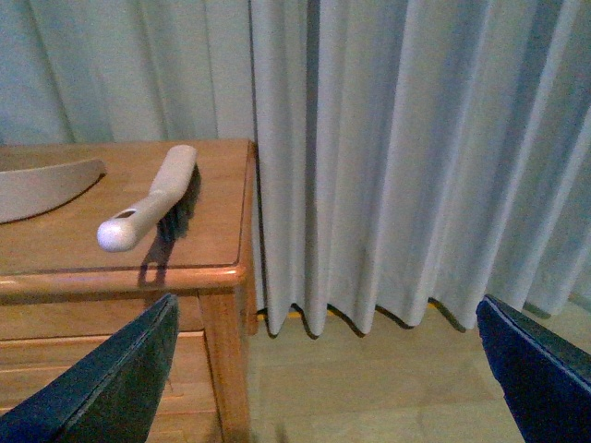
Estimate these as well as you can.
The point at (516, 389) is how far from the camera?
8.5 centimeters
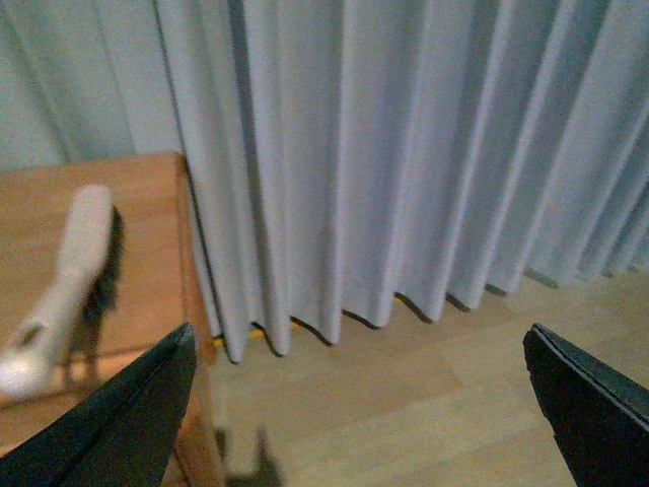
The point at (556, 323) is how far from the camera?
107.3 centimeters
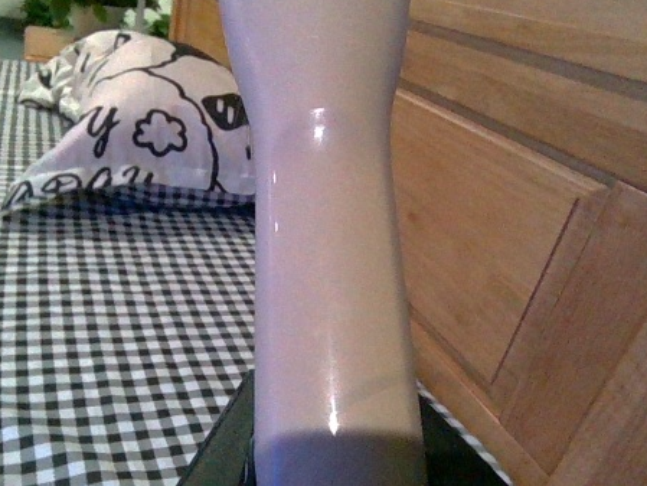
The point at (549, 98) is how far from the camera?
48.6 centimeters
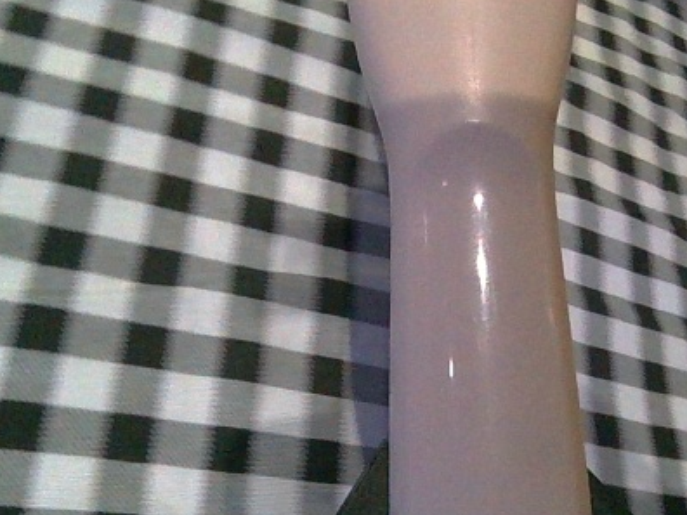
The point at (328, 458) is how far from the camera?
14.5 centimeters
